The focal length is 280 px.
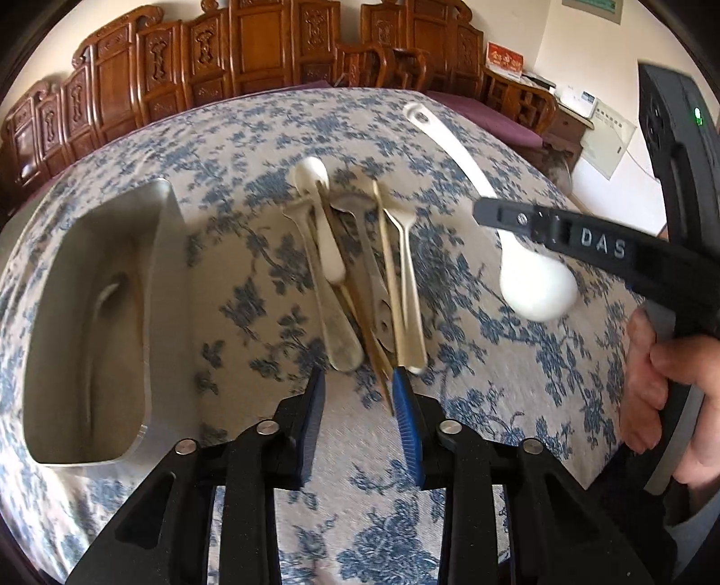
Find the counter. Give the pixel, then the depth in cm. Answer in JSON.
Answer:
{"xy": [252, 134], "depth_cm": 32.6}

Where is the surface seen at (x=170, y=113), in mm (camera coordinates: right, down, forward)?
(-828, -845, 773)

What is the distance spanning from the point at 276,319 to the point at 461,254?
0.153 m

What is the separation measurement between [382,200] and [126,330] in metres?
0.245

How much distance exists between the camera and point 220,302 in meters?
0.170

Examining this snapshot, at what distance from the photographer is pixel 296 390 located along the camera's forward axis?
0.473ft

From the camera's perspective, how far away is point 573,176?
4.027 feet

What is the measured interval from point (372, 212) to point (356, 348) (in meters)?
0.130

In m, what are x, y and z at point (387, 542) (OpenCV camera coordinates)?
(0.014, 0.119, 0.101)

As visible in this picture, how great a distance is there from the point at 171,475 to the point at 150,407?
0.040 metres

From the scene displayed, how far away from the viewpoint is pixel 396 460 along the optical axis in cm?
12.8

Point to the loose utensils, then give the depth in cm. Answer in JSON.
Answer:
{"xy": [360, 279], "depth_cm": 18.9}

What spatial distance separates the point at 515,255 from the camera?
0.144m

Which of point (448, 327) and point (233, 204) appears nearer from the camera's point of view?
point (448, 327)

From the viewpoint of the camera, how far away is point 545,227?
0.101 metres

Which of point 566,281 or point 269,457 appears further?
point 566,281

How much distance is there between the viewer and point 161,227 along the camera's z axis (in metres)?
0.134

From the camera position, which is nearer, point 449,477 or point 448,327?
point 449,477

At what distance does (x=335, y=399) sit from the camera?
0.144 m

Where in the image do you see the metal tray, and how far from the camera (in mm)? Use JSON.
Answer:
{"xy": [157, 279], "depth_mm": 118}
